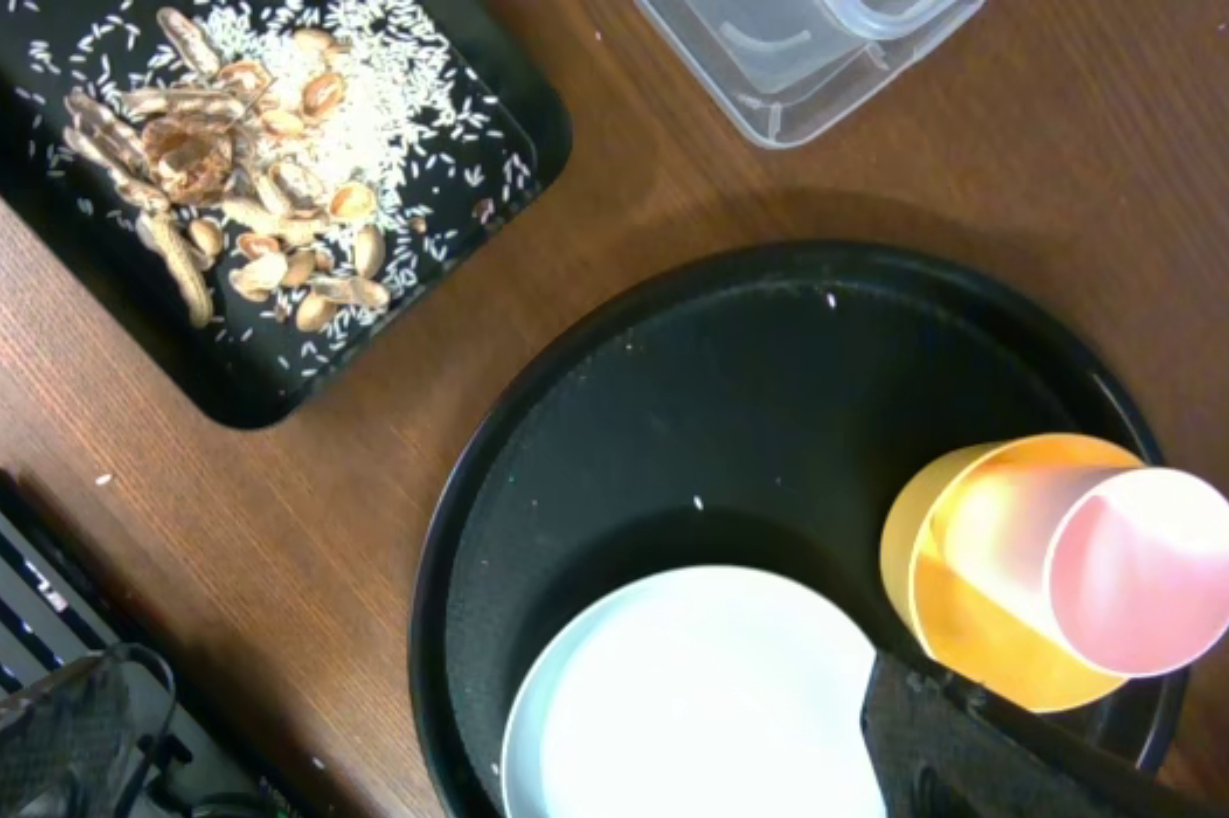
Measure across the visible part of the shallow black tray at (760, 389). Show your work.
Physical span ≈ 32.8 cm
Edge pixels: (412, 633), (1075, 340)
Apparent span = √((1075 - 412)² + (633 - 340)²) = 725 px
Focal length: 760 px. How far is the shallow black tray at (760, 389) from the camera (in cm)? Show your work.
Distance = focal length · physical span / apparent span = 760 · 32.8 / 725 = 34.4 cm
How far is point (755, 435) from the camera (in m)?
0.354
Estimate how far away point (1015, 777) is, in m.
0.069
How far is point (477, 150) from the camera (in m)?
0.333
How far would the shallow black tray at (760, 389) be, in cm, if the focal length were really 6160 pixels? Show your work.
Distance = focal length · physical span / apparent span = 6160 · 32.8 / 725 = 278.7 cm
